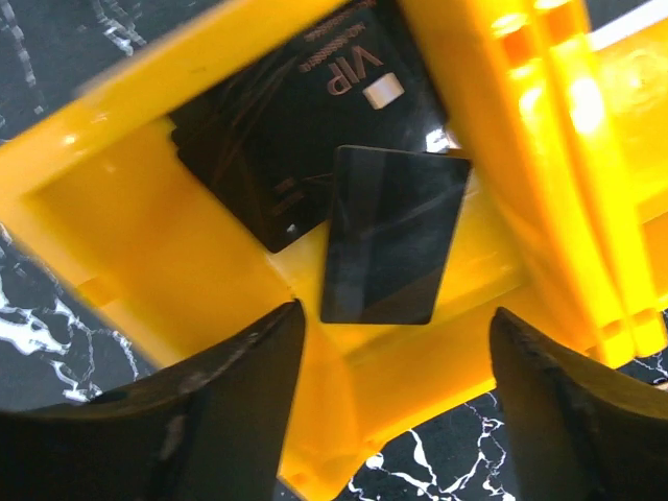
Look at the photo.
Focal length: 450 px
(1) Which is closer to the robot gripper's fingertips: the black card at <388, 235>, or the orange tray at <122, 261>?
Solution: black card
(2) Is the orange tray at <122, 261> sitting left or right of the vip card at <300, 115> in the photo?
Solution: left
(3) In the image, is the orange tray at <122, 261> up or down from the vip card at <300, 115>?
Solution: down
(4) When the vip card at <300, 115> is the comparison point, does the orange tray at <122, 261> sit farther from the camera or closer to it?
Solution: closer
